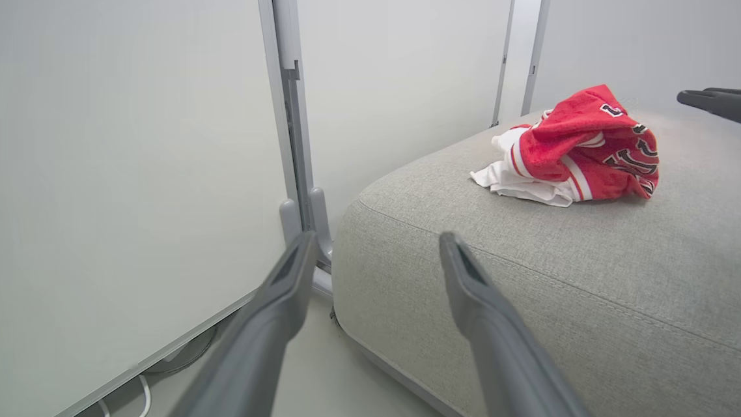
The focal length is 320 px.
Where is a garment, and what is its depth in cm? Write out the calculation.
Pixel: (580, 157)
Edge pixels: (558, 103), (568, 206)
Size in the image = sqrt((568 - 558)^2 + (206 - 103)^2) = 103 px
Actual size ≈ 11.6 cm
Distance = focal length * actual size / size in the image = 320 * 11.6 / 103 = 36.0 cm
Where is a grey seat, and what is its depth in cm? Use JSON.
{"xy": [652, 285], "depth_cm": 26.3}
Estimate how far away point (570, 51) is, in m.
1.124
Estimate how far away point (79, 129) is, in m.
0.370
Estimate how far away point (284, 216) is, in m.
0.668
